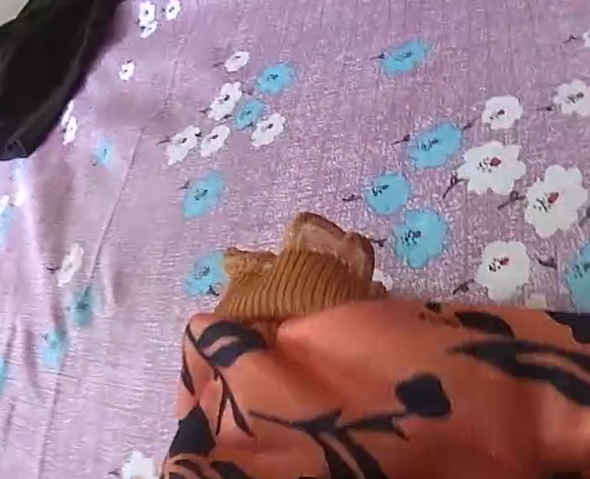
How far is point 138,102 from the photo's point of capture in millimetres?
344

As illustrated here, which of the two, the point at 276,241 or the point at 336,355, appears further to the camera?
the point at 276,241

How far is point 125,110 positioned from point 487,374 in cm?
32.3

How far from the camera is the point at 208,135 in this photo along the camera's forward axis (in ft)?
0.887

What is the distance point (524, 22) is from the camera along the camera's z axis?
20.9 cm

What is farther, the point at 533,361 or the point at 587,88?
the point at 587,88

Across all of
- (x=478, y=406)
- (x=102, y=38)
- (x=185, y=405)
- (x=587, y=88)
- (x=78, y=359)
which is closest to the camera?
(x=478, y=406)

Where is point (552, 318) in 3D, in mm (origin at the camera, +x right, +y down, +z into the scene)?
(63, 18, 113)

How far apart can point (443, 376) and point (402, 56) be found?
0.571 ft

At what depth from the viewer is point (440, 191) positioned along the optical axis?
0.574 feet

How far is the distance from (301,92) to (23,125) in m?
0.326

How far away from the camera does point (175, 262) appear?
22.6 cm

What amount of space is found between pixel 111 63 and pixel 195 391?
1.214 feet

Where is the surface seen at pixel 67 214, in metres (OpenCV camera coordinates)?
(-0.150, -0.023, 0.313)

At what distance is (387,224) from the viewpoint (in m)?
0.178

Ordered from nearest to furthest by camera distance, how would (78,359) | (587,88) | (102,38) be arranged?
1. (587,88)
2. (78,359)
3. (102,38)

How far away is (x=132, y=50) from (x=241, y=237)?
27.7cm

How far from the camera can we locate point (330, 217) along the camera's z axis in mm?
193

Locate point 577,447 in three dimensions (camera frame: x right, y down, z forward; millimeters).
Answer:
(60, 44, 91)

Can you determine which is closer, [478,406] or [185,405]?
[478,406]

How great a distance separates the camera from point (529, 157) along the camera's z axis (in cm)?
16.5

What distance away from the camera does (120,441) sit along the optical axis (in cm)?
18.9

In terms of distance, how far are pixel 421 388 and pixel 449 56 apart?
167 millimetres
